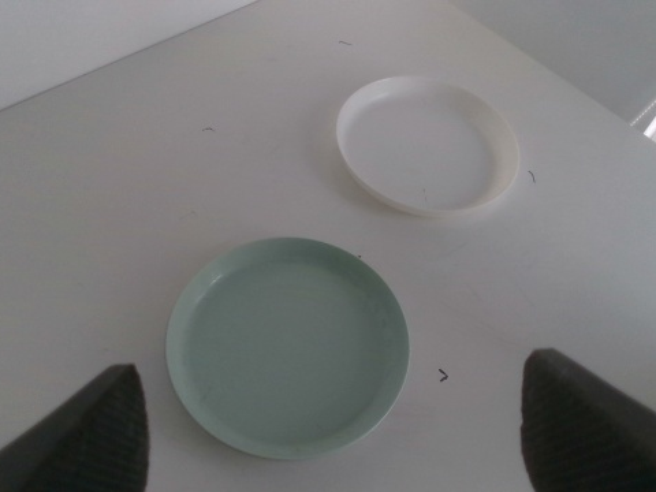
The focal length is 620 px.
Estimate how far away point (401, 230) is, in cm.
60.3
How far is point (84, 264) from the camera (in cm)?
55.3
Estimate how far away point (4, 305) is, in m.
0.516
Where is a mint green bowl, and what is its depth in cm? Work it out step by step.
Position in the image: (289, 340)
Edge pixels: (167, 348), (407, 348)
Size in pixels = 407 - 167 = 240 px
True size ≈ 19.4 cm
Depth = focal length · true size / size in pixels = 620 · 19.4 / 240 = 50.1 cm
